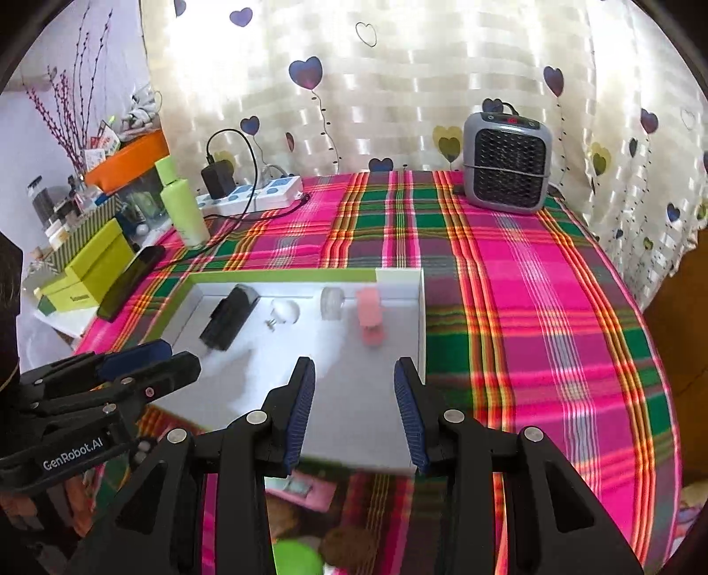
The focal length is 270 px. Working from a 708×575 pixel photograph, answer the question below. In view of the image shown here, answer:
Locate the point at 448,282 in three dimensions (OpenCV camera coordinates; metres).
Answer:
(0.090, -0.013, 0.241)

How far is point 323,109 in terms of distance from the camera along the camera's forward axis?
410 mm

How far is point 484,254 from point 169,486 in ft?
0.986

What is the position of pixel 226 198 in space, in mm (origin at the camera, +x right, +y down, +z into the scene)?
(-228, -178, 436)

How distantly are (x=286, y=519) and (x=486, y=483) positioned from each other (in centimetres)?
12.0

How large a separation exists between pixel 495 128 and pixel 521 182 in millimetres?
76

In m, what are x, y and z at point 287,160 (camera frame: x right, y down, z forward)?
(-0.133, -0.283, 0.504)

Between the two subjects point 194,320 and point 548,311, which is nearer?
point 548,311

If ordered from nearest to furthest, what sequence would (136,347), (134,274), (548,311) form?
(136,347)
(548,311)
(134,274)

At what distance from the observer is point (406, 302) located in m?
0.230

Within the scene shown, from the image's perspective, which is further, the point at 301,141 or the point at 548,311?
the point at 301,141

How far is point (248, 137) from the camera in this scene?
1.620 ft

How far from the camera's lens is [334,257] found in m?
0.292

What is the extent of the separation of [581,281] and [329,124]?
1.546ft

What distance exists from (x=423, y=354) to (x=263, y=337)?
5.49 inches

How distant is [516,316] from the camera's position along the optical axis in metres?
0.202

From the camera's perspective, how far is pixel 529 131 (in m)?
0.224

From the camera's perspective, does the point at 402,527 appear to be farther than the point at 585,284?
No

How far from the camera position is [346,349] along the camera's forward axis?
0.208 metres

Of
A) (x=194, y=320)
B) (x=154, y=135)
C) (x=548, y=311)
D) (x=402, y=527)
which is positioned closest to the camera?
(x=402, y=527)

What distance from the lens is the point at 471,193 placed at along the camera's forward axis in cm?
31.6

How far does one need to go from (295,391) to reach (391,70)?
0.505m

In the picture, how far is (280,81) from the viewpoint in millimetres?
378
